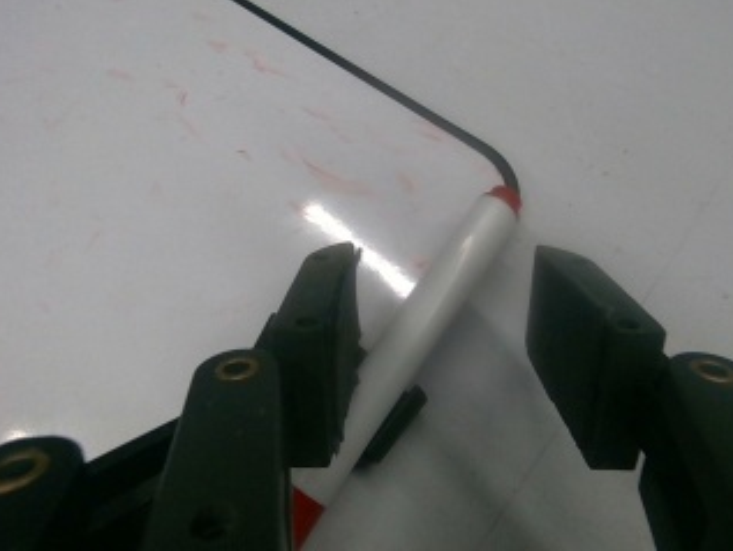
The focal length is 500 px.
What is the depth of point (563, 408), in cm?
8.5
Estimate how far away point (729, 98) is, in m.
0.159
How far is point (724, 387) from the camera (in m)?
0.064
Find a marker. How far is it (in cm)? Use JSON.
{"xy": [468, 255], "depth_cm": 11.9}
